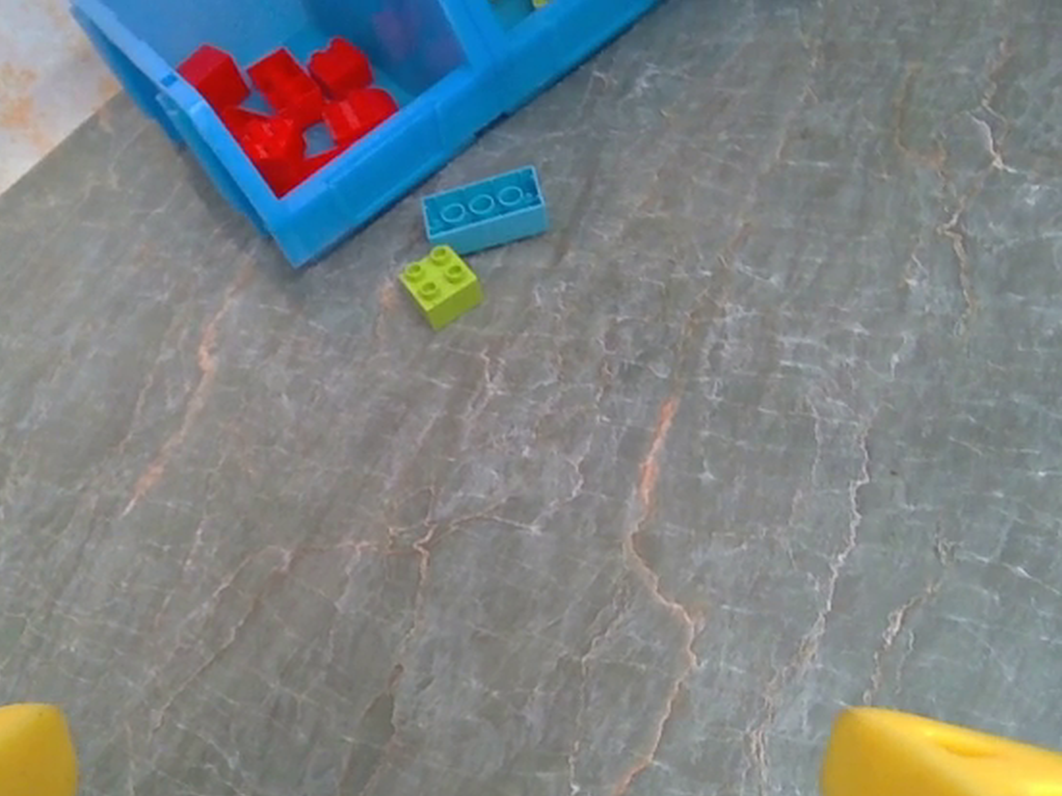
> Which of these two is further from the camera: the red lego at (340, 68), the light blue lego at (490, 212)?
the red lego
